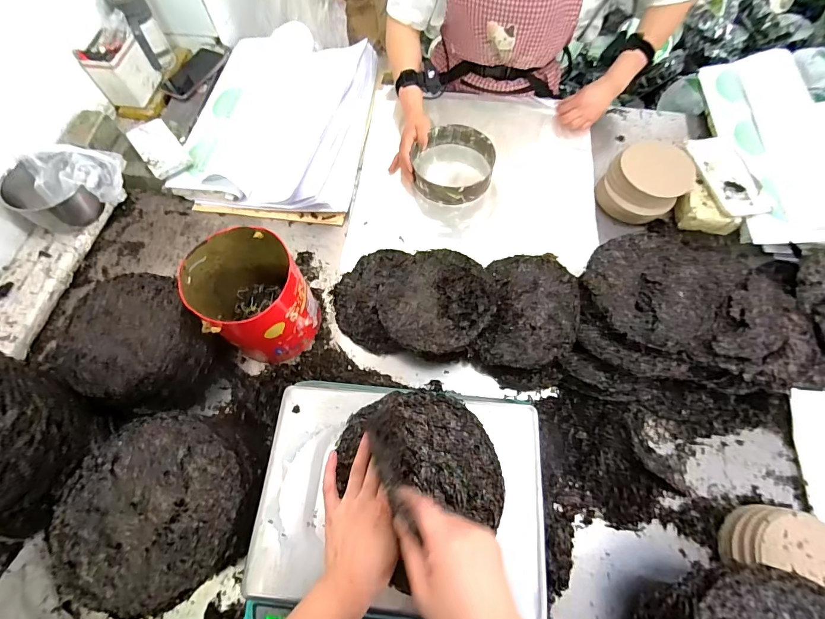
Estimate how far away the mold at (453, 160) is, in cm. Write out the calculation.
Edge pixels: (411, 158), (495, 158)
Real span ≈ 18.2 cm
Span in the image = 495 - 411 = 84 px
Focal length ≈ 390 px
Depth = focal length · real span / span in the image = 390 · 18.2 / 84 = 84.5 cm
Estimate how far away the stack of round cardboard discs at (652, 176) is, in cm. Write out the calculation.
Edge pixels: (608, 216), (680, 147)
Real span ≈ 20.3 cm
Span in the image = √((680 - 608)² + (216 - 147)²) = 100 px
Depth = focal length · real span / span in the image = 390 · 20.3 / 100 = 79.2 cm
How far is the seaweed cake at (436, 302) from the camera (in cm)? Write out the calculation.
Edge pixels: (377, 306), (494, 306)
Real span ≈ 20.2 cm
Span in the image = 494 - 377 = 117 px
Depth = focal length · real span / span in the image = 390 · 20.2 / 117 = 67.3 cm
